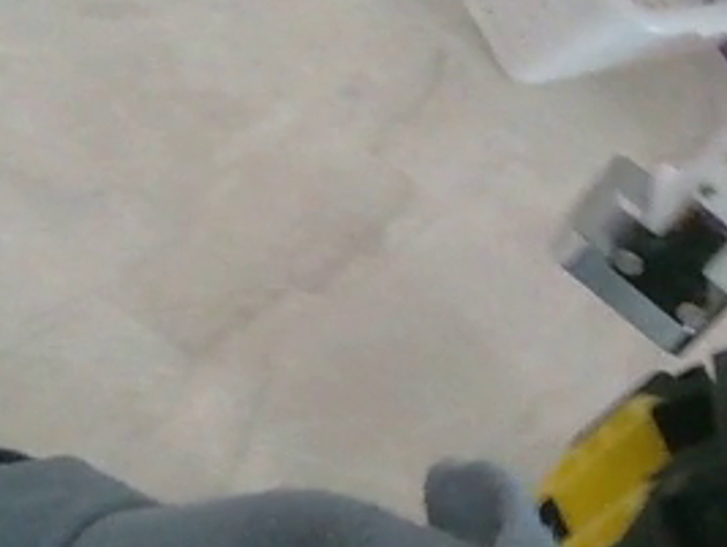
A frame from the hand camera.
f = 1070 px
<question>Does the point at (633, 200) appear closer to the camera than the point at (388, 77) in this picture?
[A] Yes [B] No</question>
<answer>[A] Yes</answer>
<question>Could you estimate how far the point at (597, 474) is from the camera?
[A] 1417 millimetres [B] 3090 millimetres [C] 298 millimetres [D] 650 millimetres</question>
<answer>[C] 298 millimetres</answer>
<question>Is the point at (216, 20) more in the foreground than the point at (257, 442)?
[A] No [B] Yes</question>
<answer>[A] No</answer>
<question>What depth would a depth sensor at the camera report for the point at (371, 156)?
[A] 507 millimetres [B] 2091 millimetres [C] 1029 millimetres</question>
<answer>[A] 507 millimetres</answer>
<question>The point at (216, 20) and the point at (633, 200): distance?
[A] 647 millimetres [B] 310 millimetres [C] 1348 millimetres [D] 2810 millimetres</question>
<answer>[B] 310 millimetres</answer>
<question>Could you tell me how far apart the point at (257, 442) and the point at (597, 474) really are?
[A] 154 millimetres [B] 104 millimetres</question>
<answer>[A] 154 millimetres</answer>
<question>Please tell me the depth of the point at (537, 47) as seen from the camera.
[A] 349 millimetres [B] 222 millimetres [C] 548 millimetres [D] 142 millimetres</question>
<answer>[C] 548 millimetres</answer>
